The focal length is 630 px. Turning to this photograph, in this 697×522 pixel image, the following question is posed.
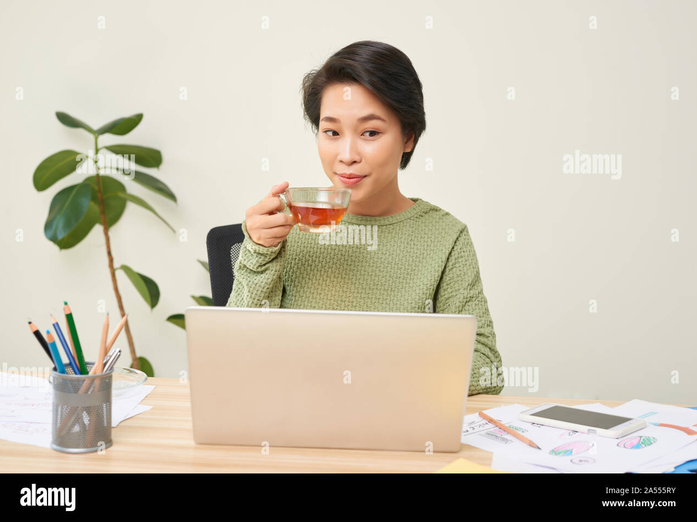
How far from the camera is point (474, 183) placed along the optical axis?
2.81m

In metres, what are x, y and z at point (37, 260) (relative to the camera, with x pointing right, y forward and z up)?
(-1.51, 3.05, 0.00)

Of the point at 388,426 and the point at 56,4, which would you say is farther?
the point at 56,4

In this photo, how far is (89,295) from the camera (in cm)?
302

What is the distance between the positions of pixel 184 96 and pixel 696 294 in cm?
245

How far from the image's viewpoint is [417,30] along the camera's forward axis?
2803 millimetres

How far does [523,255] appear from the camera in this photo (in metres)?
2.80

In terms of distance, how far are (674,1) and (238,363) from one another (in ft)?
8.76

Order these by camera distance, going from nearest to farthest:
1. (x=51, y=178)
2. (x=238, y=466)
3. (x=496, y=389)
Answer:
(x=238, y=466) → (x=496, y=389) → (x=51, y=178)

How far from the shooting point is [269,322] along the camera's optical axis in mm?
863

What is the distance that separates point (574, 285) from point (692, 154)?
2.44 feet

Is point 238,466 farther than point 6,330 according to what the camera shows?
No

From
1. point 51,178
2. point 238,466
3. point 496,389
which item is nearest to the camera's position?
point 238,466

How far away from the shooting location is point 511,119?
9.07 feet

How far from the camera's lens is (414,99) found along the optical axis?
1.56 meters

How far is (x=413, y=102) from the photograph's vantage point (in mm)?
1552

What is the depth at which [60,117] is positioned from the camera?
270 cm

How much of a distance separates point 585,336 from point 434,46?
146 cm

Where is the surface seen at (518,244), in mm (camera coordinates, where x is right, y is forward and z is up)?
(756, 2803, 75)

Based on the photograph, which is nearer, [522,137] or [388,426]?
[388,426]

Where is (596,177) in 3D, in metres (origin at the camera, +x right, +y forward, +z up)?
(1.08, 2.74, 0.37)

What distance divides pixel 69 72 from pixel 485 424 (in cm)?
268
